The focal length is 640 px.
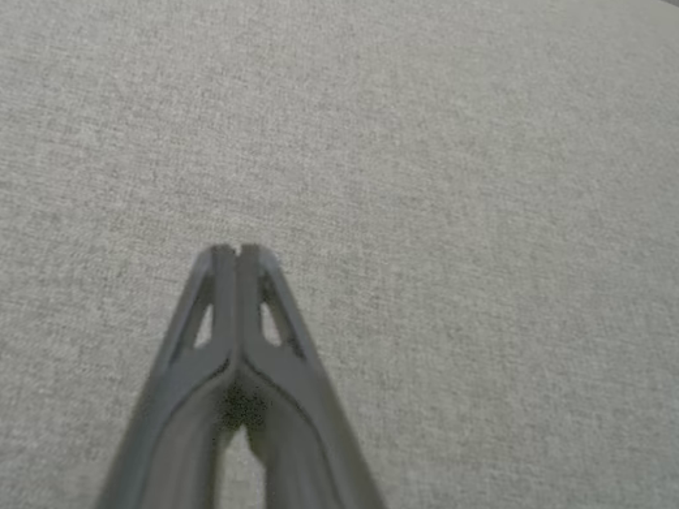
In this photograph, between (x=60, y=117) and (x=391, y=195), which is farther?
(x=391, y=195)

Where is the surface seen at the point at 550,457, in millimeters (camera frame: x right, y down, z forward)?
(54, 53, 180)

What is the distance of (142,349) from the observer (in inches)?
5.81

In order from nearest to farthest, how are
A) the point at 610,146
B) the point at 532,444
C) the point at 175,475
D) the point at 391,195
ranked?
the point at 175,475, the point at 532,444, the point at 391,195, the point at 610,146

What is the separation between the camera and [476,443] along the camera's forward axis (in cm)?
17.2

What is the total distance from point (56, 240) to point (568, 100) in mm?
221

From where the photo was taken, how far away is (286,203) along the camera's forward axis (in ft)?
0.616

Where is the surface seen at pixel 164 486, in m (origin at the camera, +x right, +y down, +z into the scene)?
(-0.017, 0.023, 0.062)

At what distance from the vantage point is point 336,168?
20.4 centimetres

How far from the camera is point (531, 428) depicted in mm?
182

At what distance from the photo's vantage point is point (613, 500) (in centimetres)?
18.1

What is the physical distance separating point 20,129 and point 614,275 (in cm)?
19.3

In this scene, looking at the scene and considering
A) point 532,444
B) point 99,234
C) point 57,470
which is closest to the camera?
point 57,470

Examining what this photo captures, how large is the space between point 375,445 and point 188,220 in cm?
7.5

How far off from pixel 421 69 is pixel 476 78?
2.5 cm

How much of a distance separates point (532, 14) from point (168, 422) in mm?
320

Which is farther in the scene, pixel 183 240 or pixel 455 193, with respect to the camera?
pixel 455 193

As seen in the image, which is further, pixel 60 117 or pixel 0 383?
pixel 60 117

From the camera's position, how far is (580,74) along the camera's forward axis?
0.998ft

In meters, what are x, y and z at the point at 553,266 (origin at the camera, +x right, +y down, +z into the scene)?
(0.067, 0.003, 0.217)

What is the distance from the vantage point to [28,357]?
136 millimetres

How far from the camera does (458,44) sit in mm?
281
